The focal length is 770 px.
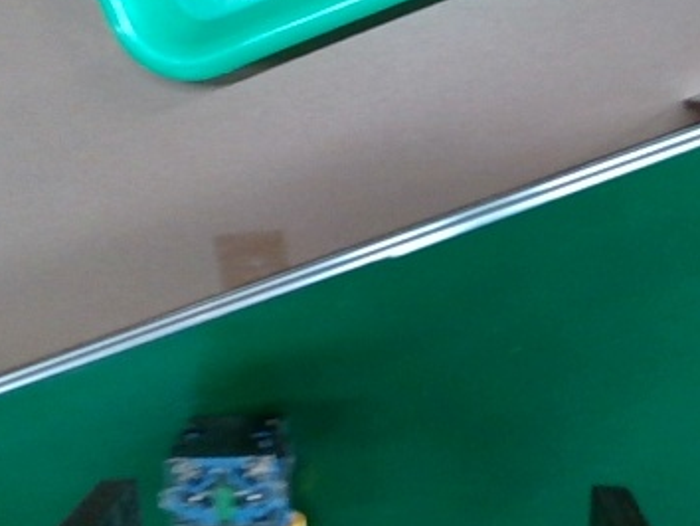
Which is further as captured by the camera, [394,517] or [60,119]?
[60,119]

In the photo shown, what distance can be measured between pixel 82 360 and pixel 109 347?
0.010 meters

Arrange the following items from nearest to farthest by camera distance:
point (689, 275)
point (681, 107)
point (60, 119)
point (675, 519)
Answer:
point (689, 275)
point (675, 519)
point (681, 107)
point (60, 119)

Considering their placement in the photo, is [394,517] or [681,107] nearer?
[394,517]

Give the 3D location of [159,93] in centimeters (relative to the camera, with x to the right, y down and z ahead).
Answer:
(-7.5, -6.8, 31.0)

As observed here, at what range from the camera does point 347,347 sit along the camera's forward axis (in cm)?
25.5

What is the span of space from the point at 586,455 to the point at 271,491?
0.106 metres

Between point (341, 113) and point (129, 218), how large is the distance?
9.8 cm

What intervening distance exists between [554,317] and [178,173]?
16.3 centimetres

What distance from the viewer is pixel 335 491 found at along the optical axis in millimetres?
269

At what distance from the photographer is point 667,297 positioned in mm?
241

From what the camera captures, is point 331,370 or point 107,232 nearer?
point 331,370

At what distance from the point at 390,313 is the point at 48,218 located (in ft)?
0.531

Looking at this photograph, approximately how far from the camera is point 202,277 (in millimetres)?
329

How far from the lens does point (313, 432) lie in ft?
0.867

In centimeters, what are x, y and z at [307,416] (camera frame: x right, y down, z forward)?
(-1.4, 5.1, 26.3)

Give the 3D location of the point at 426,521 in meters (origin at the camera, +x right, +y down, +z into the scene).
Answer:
(0.027, 0.090, 0.269)

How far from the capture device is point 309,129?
308mm

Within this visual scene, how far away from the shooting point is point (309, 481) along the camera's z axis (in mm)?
269

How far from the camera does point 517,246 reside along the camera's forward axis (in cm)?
24.1

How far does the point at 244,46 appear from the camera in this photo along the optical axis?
27.6 cm

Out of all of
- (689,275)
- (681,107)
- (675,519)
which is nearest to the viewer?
(689,275)

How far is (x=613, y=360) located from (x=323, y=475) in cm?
10.6
